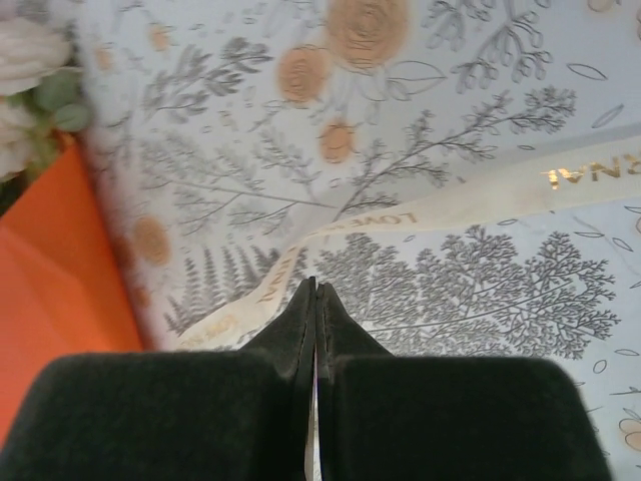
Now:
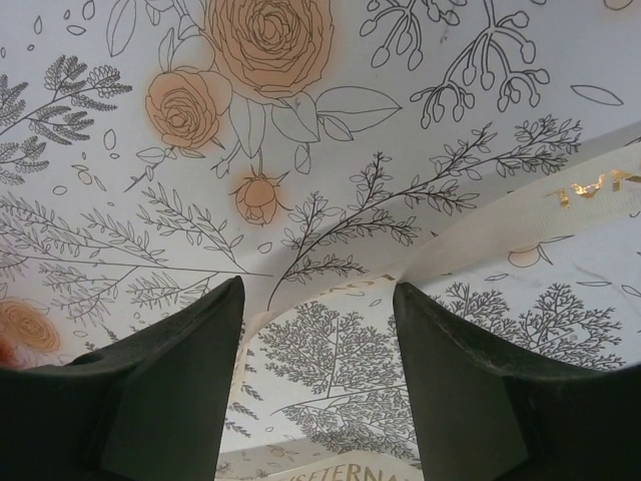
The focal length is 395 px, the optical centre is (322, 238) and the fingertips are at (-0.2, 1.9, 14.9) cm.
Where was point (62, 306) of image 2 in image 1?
[180, 224]
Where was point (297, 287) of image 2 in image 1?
[351, 218]
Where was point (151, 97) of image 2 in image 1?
[283, 65]
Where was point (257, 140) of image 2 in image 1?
[345, 98]
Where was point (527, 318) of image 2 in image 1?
[531, 264]
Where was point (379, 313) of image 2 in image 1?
[411, 248]
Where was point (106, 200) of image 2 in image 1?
[234, 139]
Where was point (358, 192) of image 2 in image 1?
[407, 141]
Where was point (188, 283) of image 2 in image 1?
[273, 210]
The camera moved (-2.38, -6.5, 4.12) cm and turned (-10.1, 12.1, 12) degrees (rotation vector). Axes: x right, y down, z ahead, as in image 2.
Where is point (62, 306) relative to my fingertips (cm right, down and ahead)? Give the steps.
Match in image 1: (180, 224)
Lens distortion: small
Corrected for the turn = (180, 224) rotated by (10.1, -12.1, -12) degrees = (66, 191)
Parallax in y = 191 − 306 = -115 px
Pixels from centre = 191 − 238 = -47 px
Depth = (focal length × move down − pixels from centre × move ahead) / parallax = (395 × (-6.5) − (-47) × 4.12) / (-115) = (-2567.5 − (-193.64)) / (-115) = -2373.86 / (-115) = 20.6 cm
Right of the camera ≈ -13.7 cm
Down from the camera ≈ 3.6 cm
From the fingertips = (right, down, depth) − fingertips = (-13.7, 3.6, 20.6) − (-0.2, 1.9, 14.9) = (-13.5, 1.7, 5.7) cm
If I closed now, would that point be between the fingertips? no
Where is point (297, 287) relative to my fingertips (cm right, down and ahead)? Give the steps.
Match in image 1: (351, 218)
Lens distortion: small
Corrected for the turn = (351, 218) rotated by (10.1, -12.1, -12) degrees = (255, 150)
Parallax in y = 150 − 287 = -137 px
Pixels from centre = 150 − 238 = -88 px
Depth = (focal length × move down − pixels from centre × move ahead) / parallax = (395 × (-6.5) − (-88) × 4.12) / (-137) = (-2567.5 − (-362.56)) / (-137) = -2204.94 / (-137) = 16.1 cm
Right of the camera = (x − centre x) × depth / focal length = (297 − 322) × 16.1 / 395 = -1.0 cm
Down from the camera = (y − centre y) × depth / focal length = (287 − 238) × 16.1 / 395 = 2.0 cm
From the fingertips = (right, down, depth) − fingertips = (-1.0, 2.0, 16.1) − (-0.2, 1.9, 14.9) = (-0.8, 0.1, 1.2) cm
If I closed now, would that point be between the fingertips? maybe
